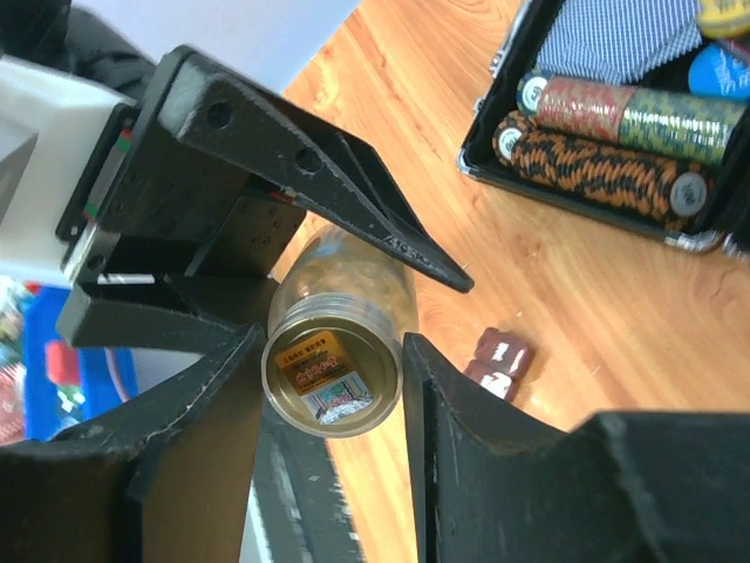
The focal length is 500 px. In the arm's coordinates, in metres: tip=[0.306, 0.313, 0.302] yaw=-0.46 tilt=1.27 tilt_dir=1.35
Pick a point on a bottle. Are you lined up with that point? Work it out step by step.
Bottle: at (342, 311)
Spot straight below the gripper: (333, 339)
Error right in the image ≈ 0.013 m
Error up in the image ≈ 0.004 m
Image right, in the arm's axes = (cos(yaw), sin(yaw)) = (cos(-0.46), sin(-0.46)) = (0.896, -0.444)
Image up, in the arm's axes = (-sin(yaw), cos(yaw)) = (0.444, 0.896)
Move = error right · image right + error up · image up = 0.013 · (0.896, -0.444) + 0.004 · (0.444, 0.896) = (0.013, -0.002) m
Target = tip + move = (0.306, 0.313) + (0.013, -0.002) = (0.319, 0.311) m
Length of the move = √(0.013² + (-0.002)²) = 0.013 m
Lined up (within 0.02 m)? 0.013 < 0.02, so yes
